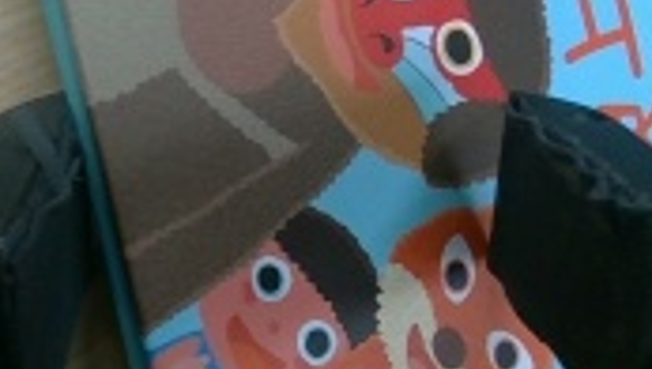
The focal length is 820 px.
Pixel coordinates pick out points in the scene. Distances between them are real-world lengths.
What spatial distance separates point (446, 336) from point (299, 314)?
0.76 inches

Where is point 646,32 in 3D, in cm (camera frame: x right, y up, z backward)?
(4.7, 2.3, -12.7)

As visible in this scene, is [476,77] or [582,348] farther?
[476,77]

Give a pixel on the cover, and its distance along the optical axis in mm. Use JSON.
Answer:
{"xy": [469, 47], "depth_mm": 107}

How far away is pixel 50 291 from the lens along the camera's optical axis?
7.5 centimetres

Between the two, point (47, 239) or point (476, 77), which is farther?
point (476, 77)

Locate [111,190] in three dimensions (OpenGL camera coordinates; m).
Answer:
(-0.024, -0.001, -0.088)

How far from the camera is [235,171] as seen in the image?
0.307 feet

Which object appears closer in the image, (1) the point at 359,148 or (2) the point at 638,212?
(2) the point at 638,212

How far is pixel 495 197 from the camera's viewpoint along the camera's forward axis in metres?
0.108

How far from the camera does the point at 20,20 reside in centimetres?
10.6

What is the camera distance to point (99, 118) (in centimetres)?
8.8

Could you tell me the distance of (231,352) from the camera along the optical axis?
3.66 inches

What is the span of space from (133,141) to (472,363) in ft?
0.164

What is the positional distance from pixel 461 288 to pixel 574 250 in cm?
2.3

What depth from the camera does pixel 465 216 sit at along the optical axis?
0.106 m

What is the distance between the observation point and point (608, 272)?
79 mm

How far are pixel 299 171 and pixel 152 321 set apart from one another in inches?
0.95
